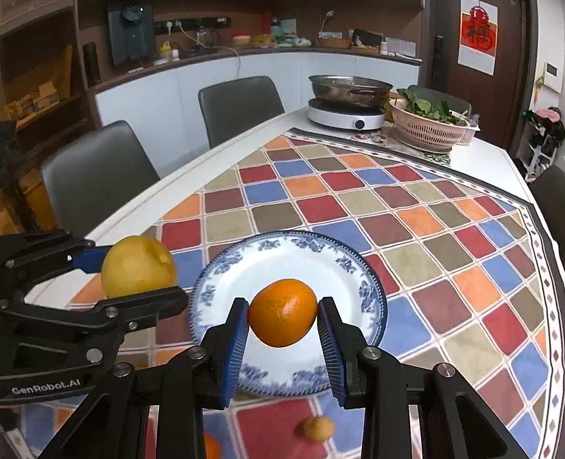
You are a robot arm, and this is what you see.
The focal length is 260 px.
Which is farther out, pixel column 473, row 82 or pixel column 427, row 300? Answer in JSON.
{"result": "pixel column 473, row 82"}
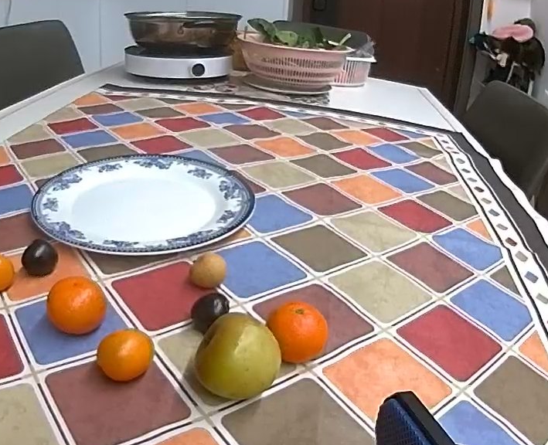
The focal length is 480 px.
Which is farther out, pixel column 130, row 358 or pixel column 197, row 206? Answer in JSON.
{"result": "pixel column 197, row 206"}
